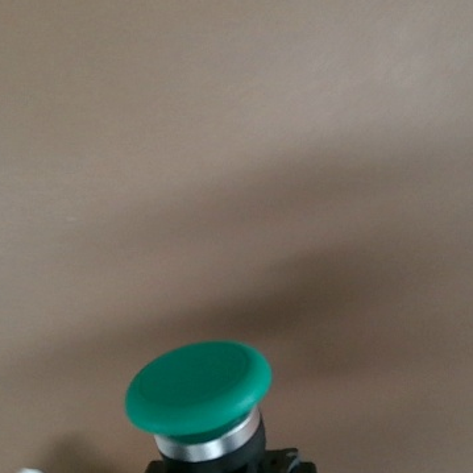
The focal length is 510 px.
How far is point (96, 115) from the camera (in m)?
0.33
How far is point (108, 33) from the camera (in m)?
0.31
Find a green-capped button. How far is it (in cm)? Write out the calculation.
Location: (199, 390)
Opposite edges: (130, 421), (266, 361)
Span in the image = √((266 − 130)² + (421 − 361)²) = 149 px
Real span ≈ 3.8 cm
Distance = focal length × real span / span in the image = 510 × 3.8 / 149 = 13.0 cm
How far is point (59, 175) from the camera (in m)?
0.34
